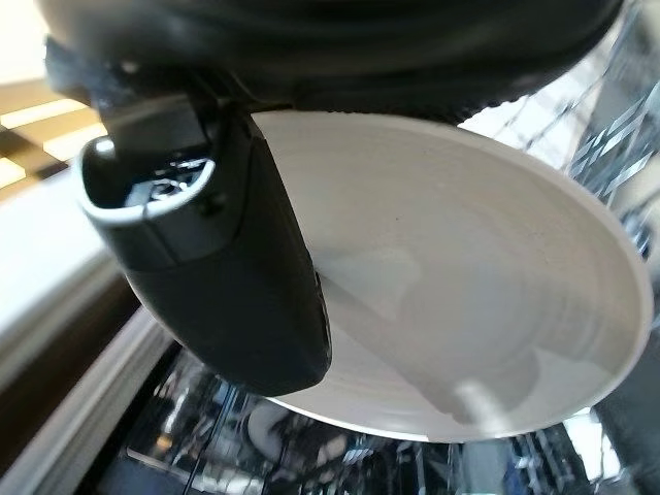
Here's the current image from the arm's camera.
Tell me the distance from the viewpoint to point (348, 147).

0.086 meters

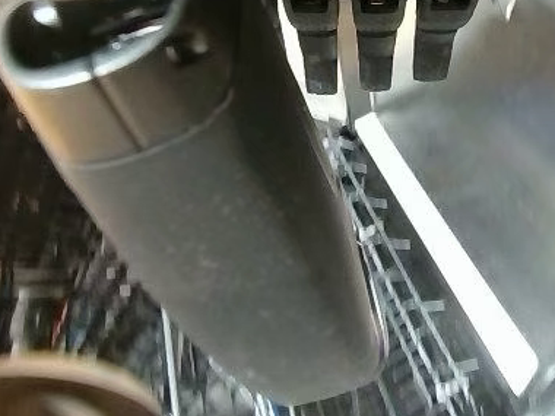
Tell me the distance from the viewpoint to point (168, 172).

0.058 meters

